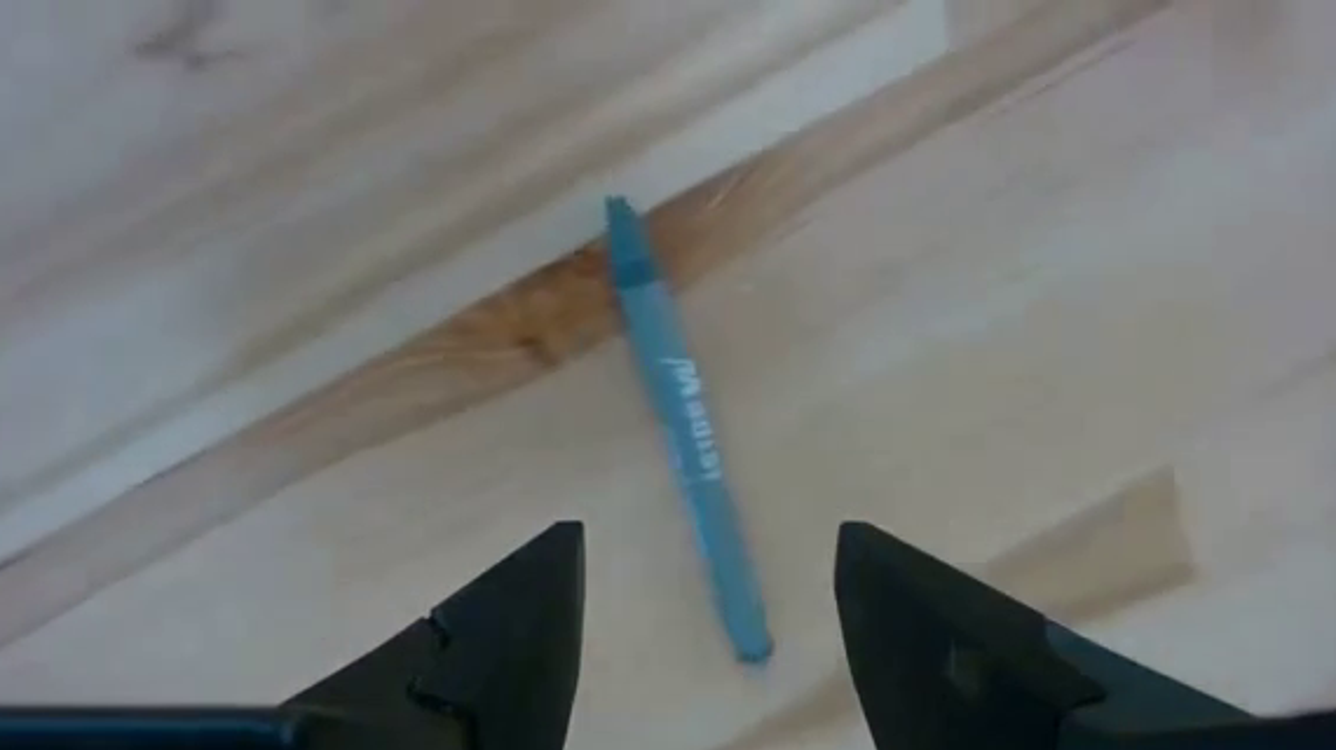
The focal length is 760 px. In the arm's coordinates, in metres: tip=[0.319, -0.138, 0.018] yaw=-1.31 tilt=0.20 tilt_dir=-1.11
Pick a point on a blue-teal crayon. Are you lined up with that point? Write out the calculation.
Blue-teal crayon: at (683, 446)
Going straight down, the gripper lands at: (678, 484)
Gap right in the image ~ 0.001 m
Gap up in the image ~ 0.007 m
Image right, in the arm's axes = (cos(yaw), sin(yaw)) = (cos(-1.31), sin(-1.31)) = (0.258, -0.966)
Image up, in the arm's axes = (-sin(yaw), cos(yaw)) = (0.966, 0.258)
Move = gap right * image right + gap up * image up = 0.001 * (0.258, -0.966) + 0.007 * (0.966, 0.258) = (0.007, 0.001) m
Goal = tip + move = (0.319, -0.138) + (0.007, 0.001) = (0.326, -0.137) m
Length of the move = sqrt(0.007**2 + 0.001**2) = 0.007 m
Lined up (within 0.02 m)? 0.007 < 0.02, so yes
